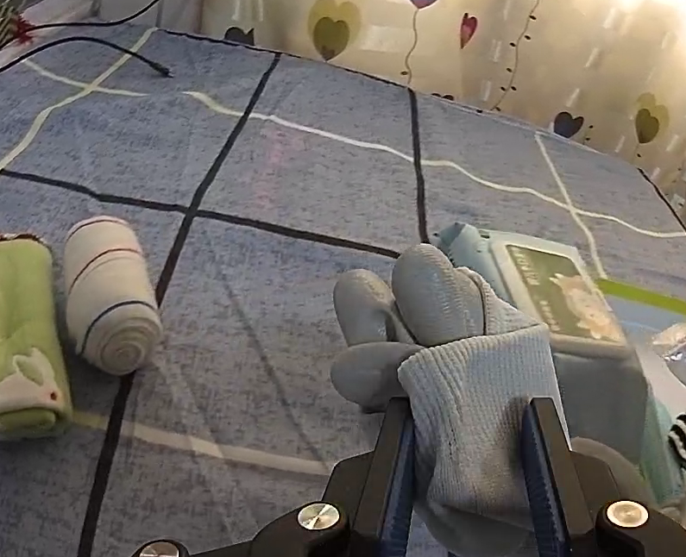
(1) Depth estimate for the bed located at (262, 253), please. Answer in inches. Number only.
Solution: 13.2
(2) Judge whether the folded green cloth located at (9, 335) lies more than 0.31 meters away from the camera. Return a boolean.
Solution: false
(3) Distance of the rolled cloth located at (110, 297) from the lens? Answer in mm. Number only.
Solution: 227
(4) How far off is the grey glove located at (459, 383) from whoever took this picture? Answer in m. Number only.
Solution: 0.111
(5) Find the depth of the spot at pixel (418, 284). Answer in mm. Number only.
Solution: 127
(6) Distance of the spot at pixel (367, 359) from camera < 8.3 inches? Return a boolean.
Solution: true
